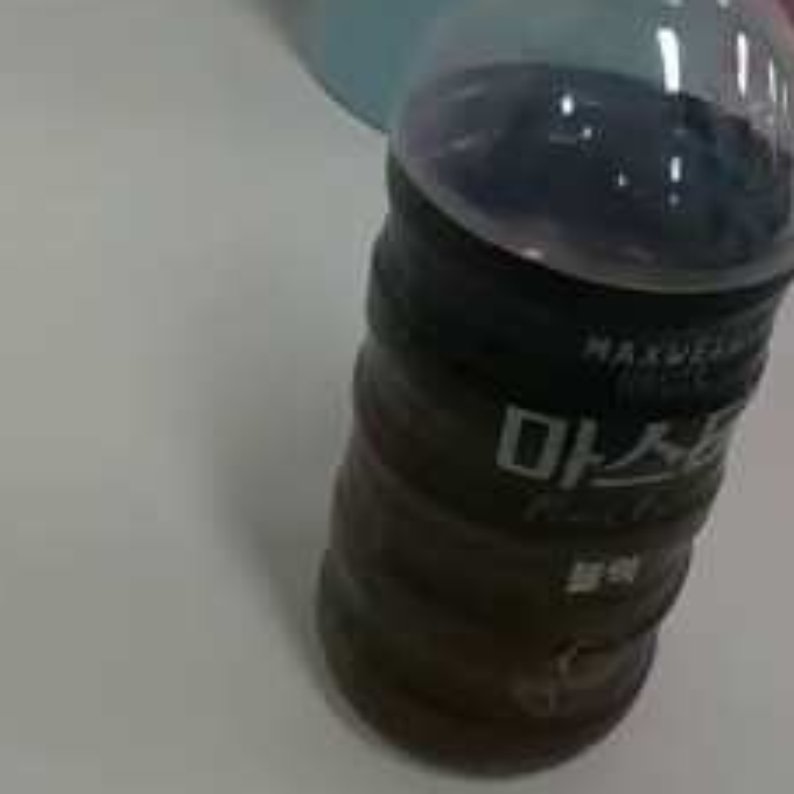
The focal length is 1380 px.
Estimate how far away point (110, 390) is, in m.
0.335
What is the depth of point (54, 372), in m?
0.338
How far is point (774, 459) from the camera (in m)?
0.353
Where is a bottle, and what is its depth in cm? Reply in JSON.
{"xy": [596, 208], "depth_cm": 19.2}
